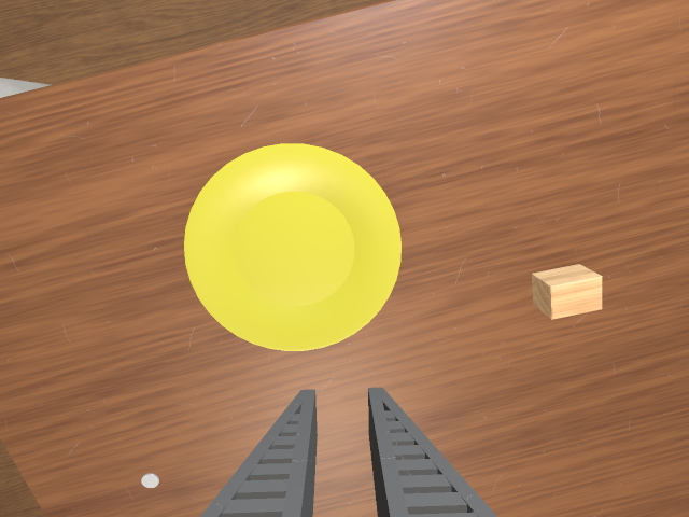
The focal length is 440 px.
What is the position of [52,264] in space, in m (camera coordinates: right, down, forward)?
(-0.267, 0.005, 0.406)

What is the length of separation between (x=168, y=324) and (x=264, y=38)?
275mm

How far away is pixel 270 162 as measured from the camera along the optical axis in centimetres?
38.1

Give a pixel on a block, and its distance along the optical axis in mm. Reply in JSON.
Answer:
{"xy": [567, 291], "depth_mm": 412}

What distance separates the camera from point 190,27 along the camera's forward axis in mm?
1130

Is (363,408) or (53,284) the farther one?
(363,408)

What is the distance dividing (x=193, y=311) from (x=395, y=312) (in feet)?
0.652

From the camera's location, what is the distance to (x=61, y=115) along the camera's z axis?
370mm

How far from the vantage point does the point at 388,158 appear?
402 millimetres

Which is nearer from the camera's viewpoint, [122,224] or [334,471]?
[122,224]

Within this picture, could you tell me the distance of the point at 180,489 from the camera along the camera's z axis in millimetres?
490

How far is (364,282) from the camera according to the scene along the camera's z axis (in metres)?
0.424

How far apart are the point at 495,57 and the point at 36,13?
1.217m

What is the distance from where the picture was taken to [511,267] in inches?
17.44

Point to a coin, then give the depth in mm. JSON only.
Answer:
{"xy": [150, 480], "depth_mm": 481}

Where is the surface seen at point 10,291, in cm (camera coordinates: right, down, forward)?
(-30.8, 3.0, 41.0)

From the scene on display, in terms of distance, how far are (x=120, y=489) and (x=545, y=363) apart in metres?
0.481

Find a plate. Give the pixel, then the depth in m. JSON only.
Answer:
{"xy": [292, 247], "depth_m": 0.415}

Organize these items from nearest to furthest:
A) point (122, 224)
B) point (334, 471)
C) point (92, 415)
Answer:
point (122, 224) → point (92, 415) → point (334, 471)

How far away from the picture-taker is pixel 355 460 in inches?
19.57
